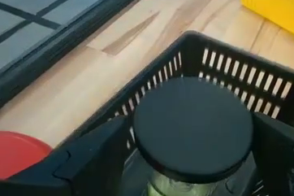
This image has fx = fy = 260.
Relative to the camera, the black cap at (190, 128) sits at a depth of 3.8 inches.
